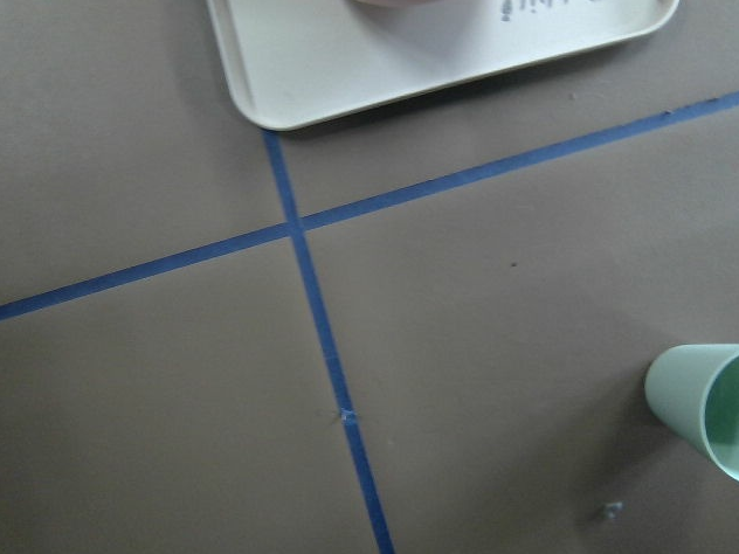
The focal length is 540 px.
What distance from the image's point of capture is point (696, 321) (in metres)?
0.369

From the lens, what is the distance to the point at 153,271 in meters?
0.374

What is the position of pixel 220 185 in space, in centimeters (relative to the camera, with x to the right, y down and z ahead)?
(-10.2, -6.3, 37.4)

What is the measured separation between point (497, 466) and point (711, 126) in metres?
0.274

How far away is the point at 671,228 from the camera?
1.212 ft

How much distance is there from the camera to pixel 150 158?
0.375 metres

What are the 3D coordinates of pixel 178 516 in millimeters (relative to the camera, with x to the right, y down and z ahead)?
(-131, 164, 371)

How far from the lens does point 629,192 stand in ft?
1.214

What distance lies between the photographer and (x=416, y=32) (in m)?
0.370

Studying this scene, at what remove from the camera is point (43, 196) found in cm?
37.5

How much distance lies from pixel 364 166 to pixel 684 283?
0.232 meters

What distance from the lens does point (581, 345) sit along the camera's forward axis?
0.369m

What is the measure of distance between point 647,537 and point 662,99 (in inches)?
11.73

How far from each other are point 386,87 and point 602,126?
15.0cm

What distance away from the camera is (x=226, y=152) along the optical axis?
1.226ft

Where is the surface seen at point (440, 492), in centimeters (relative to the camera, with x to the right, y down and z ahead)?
(4.8, 14.7, 36.9)

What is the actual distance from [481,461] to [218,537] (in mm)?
187

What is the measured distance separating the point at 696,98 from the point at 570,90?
0.284ft
